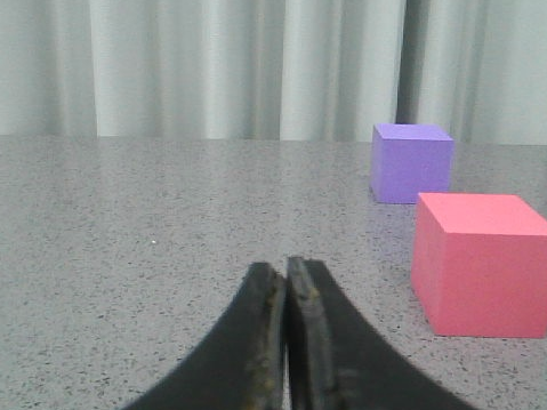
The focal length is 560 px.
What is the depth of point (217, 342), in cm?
8.0
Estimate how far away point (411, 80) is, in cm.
71.2
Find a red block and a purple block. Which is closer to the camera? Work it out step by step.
Red block: at (487, 252), depth ≈ 28.5 cm
Purple block: at (411, 153), depth ≈ 47.9 cm
Compare the depths: 28.5 < 47.9
Closer: red block
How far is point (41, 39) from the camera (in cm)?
68.4
